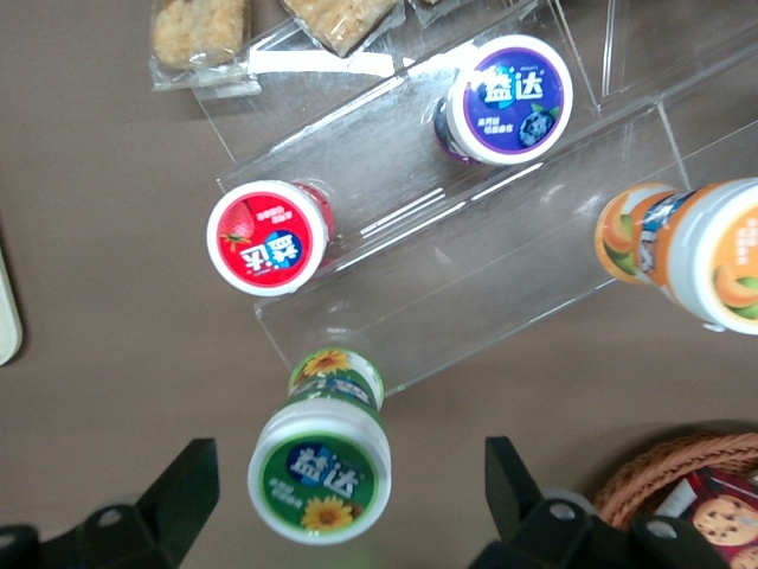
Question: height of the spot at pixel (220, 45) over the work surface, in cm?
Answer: 5.4cm

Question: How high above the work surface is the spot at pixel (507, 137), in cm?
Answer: 17.1cm

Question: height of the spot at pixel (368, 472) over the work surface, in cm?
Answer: 23.5cm

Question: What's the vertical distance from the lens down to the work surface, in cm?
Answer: 38.5cm

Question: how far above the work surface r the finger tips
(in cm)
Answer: 24.4cm

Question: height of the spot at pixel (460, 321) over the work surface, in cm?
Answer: 14.6cm

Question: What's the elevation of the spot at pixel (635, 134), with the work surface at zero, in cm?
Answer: 14.9cm

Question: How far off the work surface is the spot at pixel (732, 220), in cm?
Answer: 23.2cm

